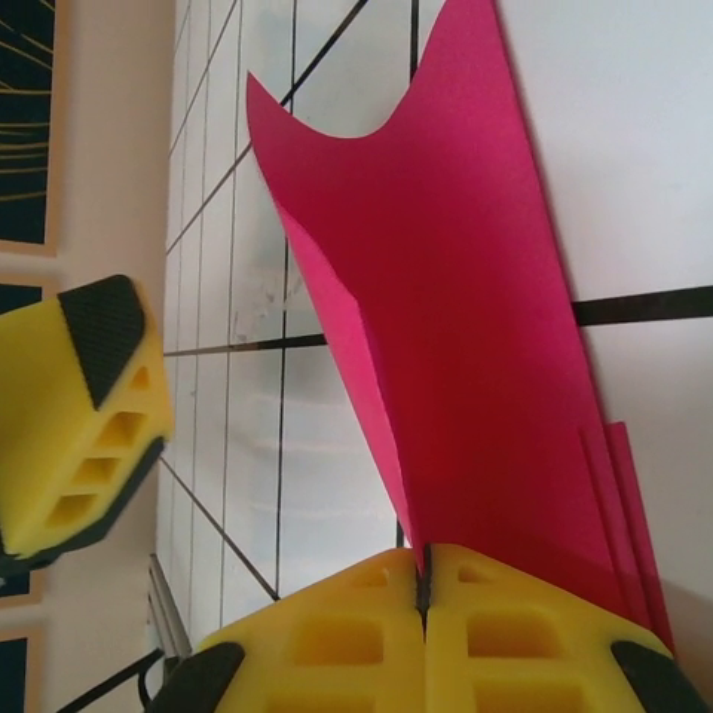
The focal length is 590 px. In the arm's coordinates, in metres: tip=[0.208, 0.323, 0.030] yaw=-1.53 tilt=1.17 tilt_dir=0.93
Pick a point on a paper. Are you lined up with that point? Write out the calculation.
Paper: at (418, 226)
Going straight down, the gripper lands at: (504, 569)
Offset right in the image ≈ -0.020 m
Offset up in the image ≈ 0.068 m
Image right, in the arm's axes = (cos(yaw), sin(yaw)) = (cos(-1.53), sin(-1.53)) = (0.041, -0.999)
Image up, in the arm's axes = (-sin(yaw), cos(yaw)) = (0.999, 0.041)
Move = offset right × image right + offset up × image up = -0.020 × (0.041, -0.999) + 0.068 × (0.999, 0.041) = (0.067, 0.023) m
Goal = tip + move = (0.208, 0.323) + (0.067, 0.023) = (0.275, 0.346) m
Length of the move = √(0.067² + 0.023²) = 0.071 m
Lined up (within 0.02 m)? 0.071 ≥ 0.02, so no
